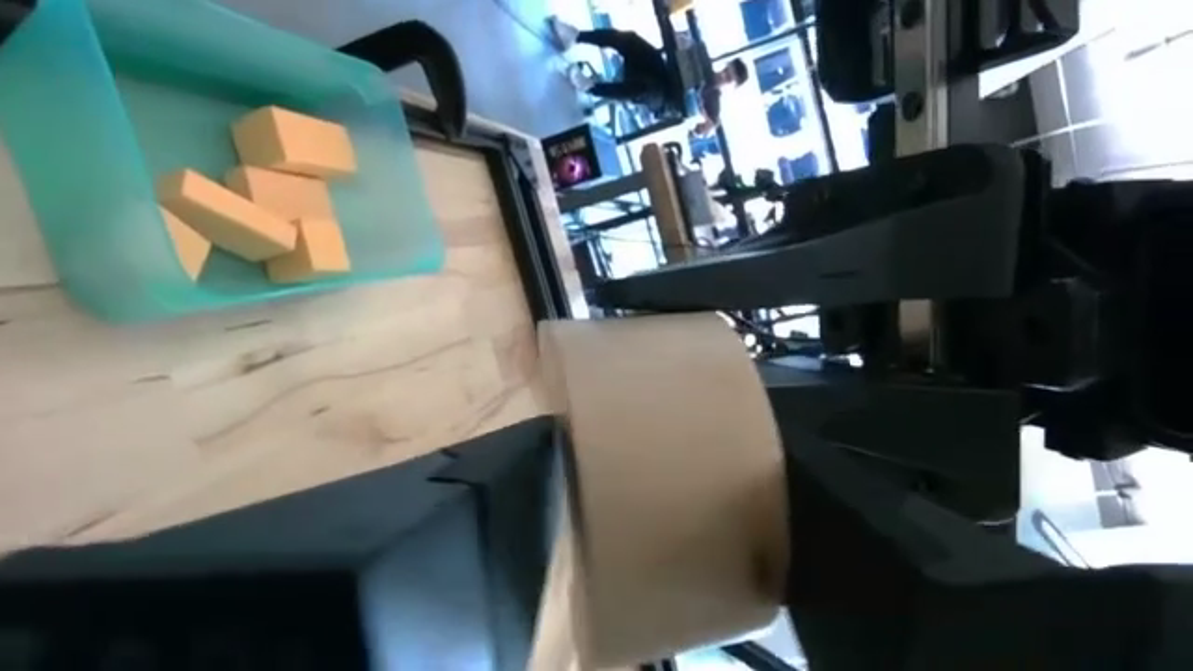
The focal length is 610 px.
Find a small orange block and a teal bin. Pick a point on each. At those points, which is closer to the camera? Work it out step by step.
Small orange block: at (317, 260), depth: about 32.6 cm
Teal bin: at (135, 75), depth: about 27.5 cm
Compare the depths: 27.5 < 32.6
Closer to the camera: teal bin
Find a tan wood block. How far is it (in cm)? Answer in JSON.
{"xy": [291, 194], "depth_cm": 33.5}
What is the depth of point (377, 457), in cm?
38.0
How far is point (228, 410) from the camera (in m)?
0.290
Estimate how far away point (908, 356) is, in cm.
14.1
